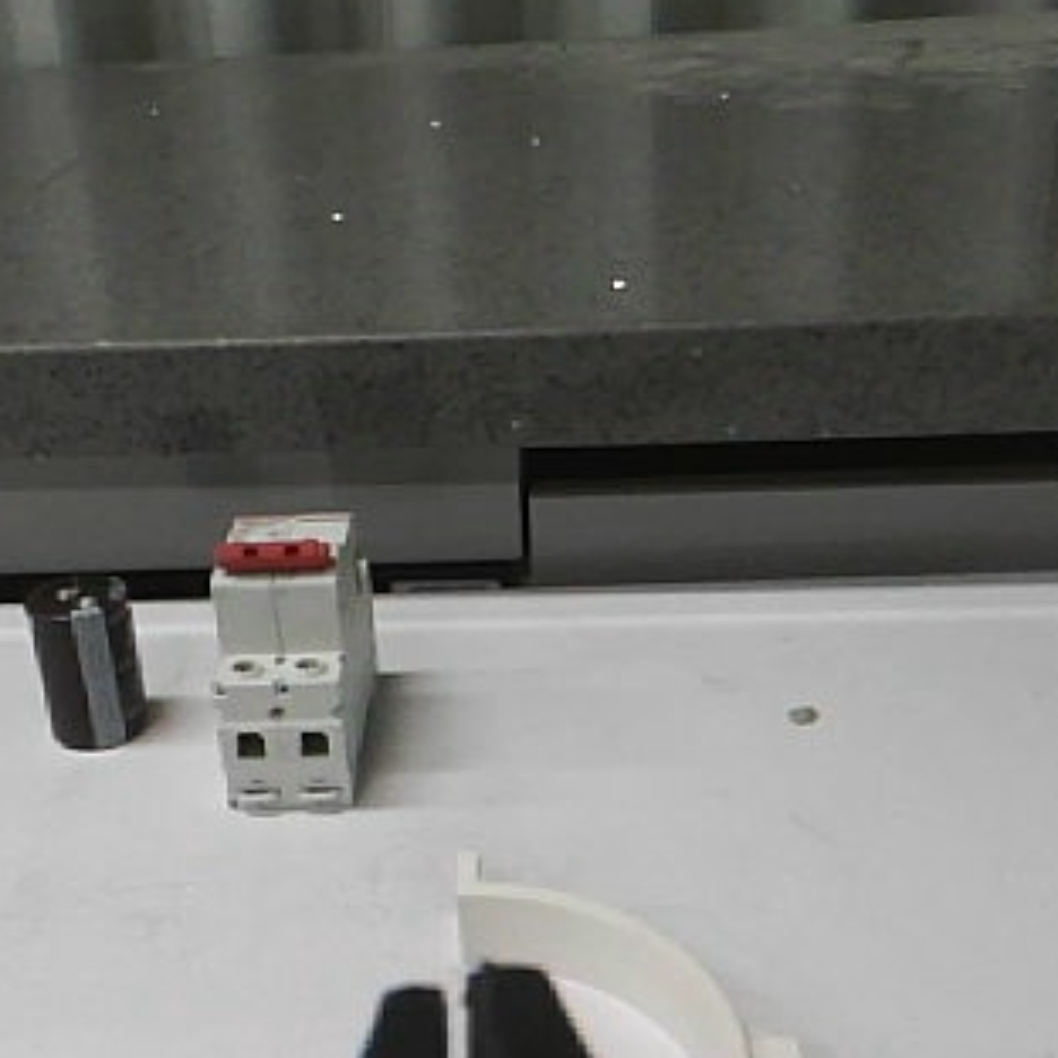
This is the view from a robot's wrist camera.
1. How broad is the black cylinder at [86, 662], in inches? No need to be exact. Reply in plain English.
The real width of the black cylinder at [86, 662] is roughly 1 inch.
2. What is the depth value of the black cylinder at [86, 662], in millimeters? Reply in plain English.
The distance between the lens and the black cylinder at [86, 662] is 493 millimeters.
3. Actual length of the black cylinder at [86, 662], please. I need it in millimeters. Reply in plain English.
The overall length of the black cylinder at [86, 662] works out to 53 millimeters.
